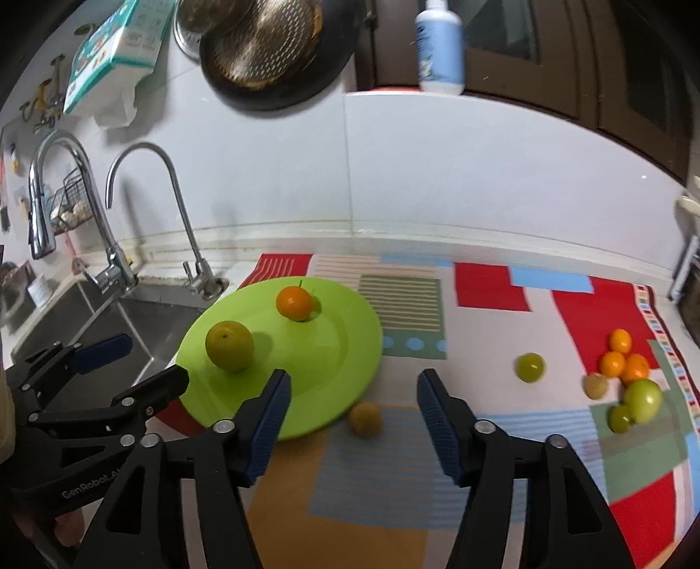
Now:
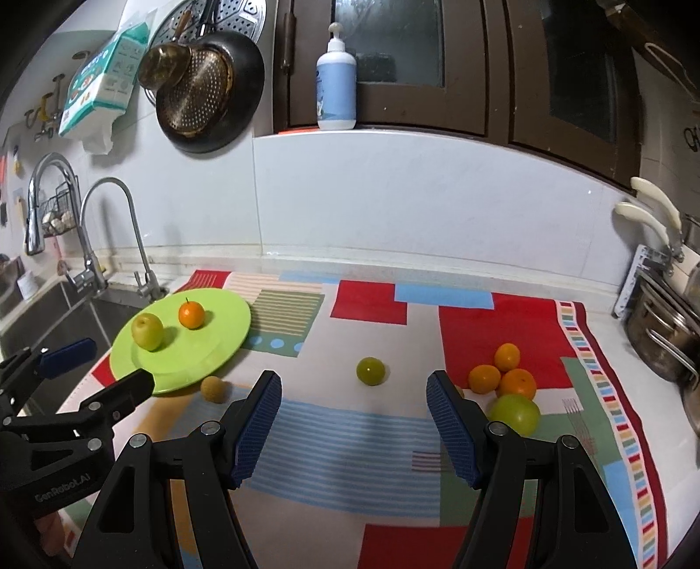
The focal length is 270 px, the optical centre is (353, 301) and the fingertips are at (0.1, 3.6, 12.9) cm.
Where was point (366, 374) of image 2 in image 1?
[530, 371]
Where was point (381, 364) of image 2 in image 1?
[540, 359]
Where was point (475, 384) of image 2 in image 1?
[607, 371]
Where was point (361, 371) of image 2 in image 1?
[521, 368]
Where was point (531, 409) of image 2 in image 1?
[655, 390]
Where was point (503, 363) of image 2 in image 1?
[619, 348]
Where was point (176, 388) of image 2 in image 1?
[323, 422]
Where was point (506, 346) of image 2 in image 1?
[619, 332]
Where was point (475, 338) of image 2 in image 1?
[589, 324]
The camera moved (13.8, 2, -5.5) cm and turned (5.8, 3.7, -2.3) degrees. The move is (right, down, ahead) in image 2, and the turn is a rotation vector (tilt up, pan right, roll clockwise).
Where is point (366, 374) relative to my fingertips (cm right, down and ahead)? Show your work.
In image 1: (530, 371)
Lens distortion: too large to triangulate
Depth ≈ 26.5 cm
Right of the camera = (x − centre x) × depth ÷ focal length = (366 − 353) × 26.5 ÷ 270 = 1.3 cm
Down from the camera = (y − centre y) × depth ÷ focal length = (374 − 301) × 26.5 ÷ 270 = 7.2 cm
From the fingertips = (right, down, depth) − fingertips = (1.3, 7.2, 26.5) − (0.1, 3.6, 12.9) = (1.2, 3.6, 13.6) cm
If I closed now, would that point be between the fingertips? no
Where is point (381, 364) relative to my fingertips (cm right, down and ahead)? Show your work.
In image 1: (540, 359)
Lens distortion: too large to triangulate
Depth ≈ 26.9 cm
Right of the camera ≈ 2.8 cm
Down from the camera ≈ 6.5 cm
From the fingertips = (right, down, depth) − fingertips = (2.8, 6.5, 26.9) − (0.1, 3.6, 12.9) = (2.7, 2.9, 14.0) cm
If I closed now, would that point be between the fingertips? no
